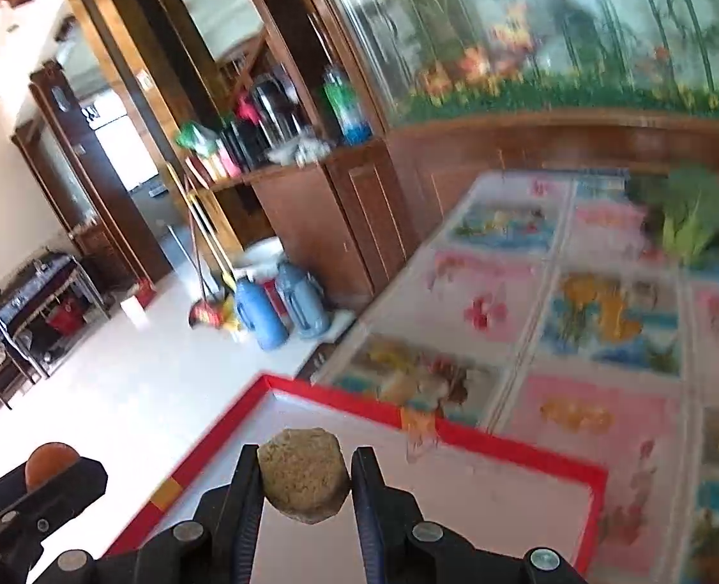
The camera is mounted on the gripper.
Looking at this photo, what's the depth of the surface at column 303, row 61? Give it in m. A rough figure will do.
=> 1.31 meters
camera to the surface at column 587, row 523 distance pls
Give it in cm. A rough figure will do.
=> 15 centimeters
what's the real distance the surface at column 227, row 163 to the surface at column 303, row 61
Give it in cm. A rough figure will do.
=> 58 centimeters
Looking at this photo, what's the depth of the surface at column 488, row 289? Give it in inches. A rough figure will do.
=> 14 inches
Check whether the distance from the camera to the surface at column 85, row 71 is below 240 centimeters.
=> no
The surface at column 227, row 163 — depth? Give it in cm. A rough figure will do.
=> 162 centimeters
